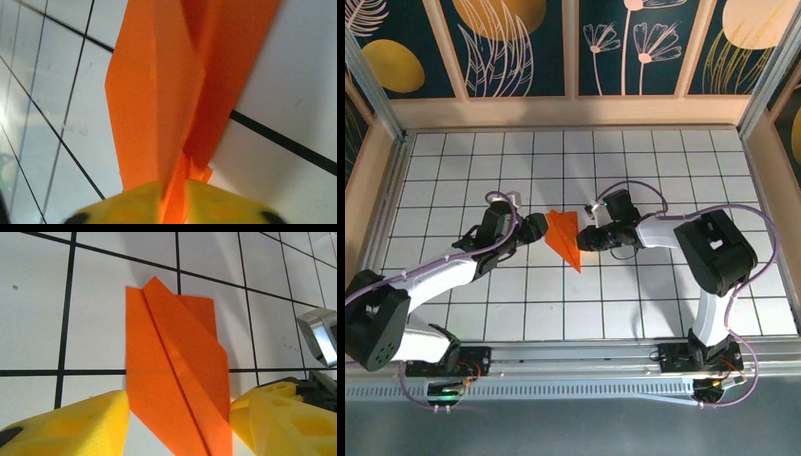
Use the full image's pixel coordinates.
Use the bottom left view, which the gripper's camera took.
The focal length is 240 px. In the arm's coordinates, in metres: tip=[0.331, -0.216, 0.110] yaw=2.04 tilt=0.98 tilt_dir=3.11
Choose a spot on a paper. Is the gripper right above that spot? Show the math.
Paper: pixel (173, 374)
Spot straight below the gripper: (105, 402)
Gap right in the image ≈ 0.058 m
Gap up in the image ≈ 0.023 m
Image right, in the arm's axes = (cos(yaw), sin(yaw)) = (cos(2.04), sin(2.04)) = (-0.452, 0.892)
Image up, in the arm's axes = (-sin(yaw), cos(yaw)) = (-0.892, -0.452)
Move = gap right × image right + gap up × image up = 0.058 × (-0.452, 0.892) + 0.023 × (-0.892, -0.452) = (-0.047, 0.041) m
Target = tip + move = (0.331, -0.216) + (-0.047, 0.041) = (0.284, -0.175) m
Length of the move = √((-0.047)² + 0.041²) = 0.062 m
Lined up (within 0.02 m)? 0.062 ≥ 0.02, so no
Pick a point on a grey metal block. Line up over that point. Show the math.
Grey metal block: pixel (322, 336)
Spot straight below the gripper: (105, 402)
Gap right in the image ≈ 0.121 m
Gap up in the image ≈ 0.046 m
Image right, in the arm's axes = (cos(yaw), sin(yaw)) = (cos(2.04), sin(2.04)) = (-0.452, 0.892)
Image up, in the arm's axes = (-sin(yaw), cos(yaw)) = (-0.892, -0.452)
Move = gap right × image right + gap up × image up = 0.121 × (-0.452, 0.892) + 0.046 × (-0.892, -0.452) = (-0.096, 0.087) m
Target = tip + move = (0.331, -0.216) + (-0.096, 0.087) = (0.235, -0.129) m
Length of the move = √((-0.096)² + 0.087²) = 0.130 m
Lined up before the move (within 0.02 m)? 0.130 ≥ 0.02, so no
